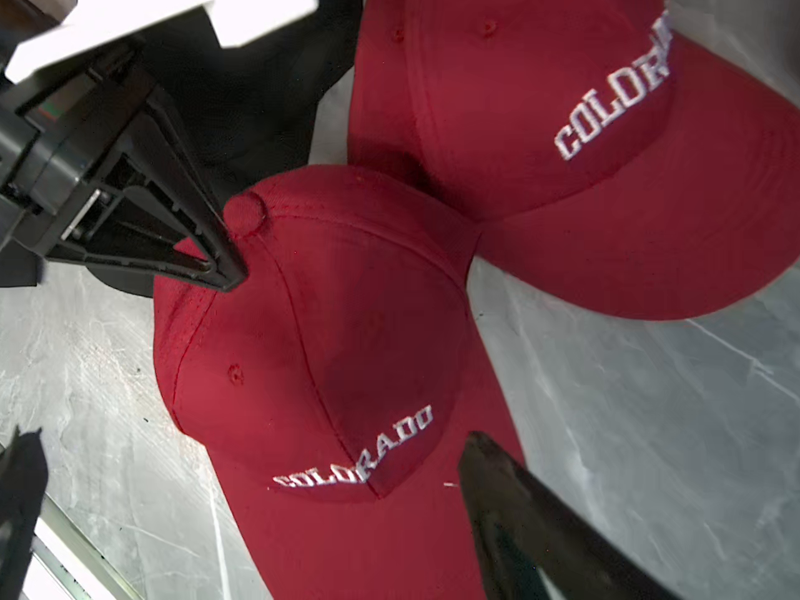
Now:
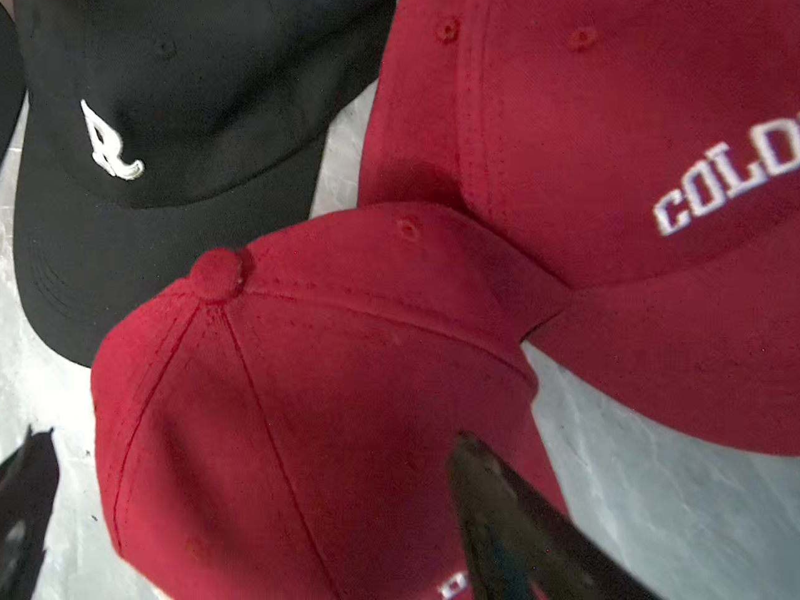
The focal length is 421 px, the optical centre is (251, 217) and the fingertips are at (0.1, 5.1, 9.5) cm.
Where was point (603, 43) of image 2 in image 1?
[501, 30]
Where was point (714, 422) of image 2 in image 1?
[615, 298]
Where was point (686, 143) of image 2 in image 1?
[567, 92]
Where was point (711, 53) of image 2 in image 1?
[570, 30]
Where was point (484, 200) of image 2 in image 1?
[437, 152]
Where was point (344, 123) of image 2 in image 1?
[329, 101]
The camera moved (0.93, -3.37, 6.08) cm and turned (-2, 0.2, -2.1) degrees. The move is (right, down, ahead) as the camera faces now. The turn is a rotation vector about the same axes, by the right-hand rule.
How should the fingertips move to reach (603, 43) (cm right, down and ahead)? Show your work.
Match in image 1: (501, 30)
Lens distortion: small
With the camera's turn undone = (501, 30) rotated by (2, -0.2, 2.1) degrees = (510, 22)
Disparity in x = 510 − 603 = -93 px
Pixels from centre = 510 − 251 = 259 px
Depth = (focal length × move right − pixels from centre × move ahead) / disparity = (421 × 0.93 − 259 × 6.08) / (-93) = (391.53 − 1574.72) / (-93) = -1183.19 / (-93) = 12.7 cm
Right of the camera ≈ 10.7 cm
Down from the camera ≈ -4.9 cm
From the fingertips = (right, down, depth) − fingertips = (10.7, -4.9, 12.7) − (0.1, 5.1, 9.5) = (10.6, -10.0, 3.2) cm
If I closed now, would that point be between the fingertips? no
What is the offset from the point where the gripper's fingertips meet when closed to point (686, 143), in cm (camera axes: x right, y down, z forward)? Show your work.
Match in image 1: (567, 92)
Lens distortion: small
With the camera's turn undone = (567, 92) rotated by (2, -0.2, 2.1) degrees = (573, 88)
Disparity in x = 573 − 686 = -113 px
Pixels from centre = 573 − 251 = 322 px
Depth = (focal length × move right − pixels from centre × move ahead) / disparity = (421 × 0.93 − 322 × 6.08) / (-113) = (391.53 − 1957.76) / (-113) = -1566.23 / (-113) = 13.9 cm
Right of the camera ≈ 14.4 cm
Down from the camera ≈ -2.2 cm
From the fingertips = (right, down, depth) − fingertips = (14.4, -2.2, 13.9) − (0.1, 5.1, 9.5) = (14.3, -7.3, 4.4) cm
If I closed now, would that point be between the fingertips? no
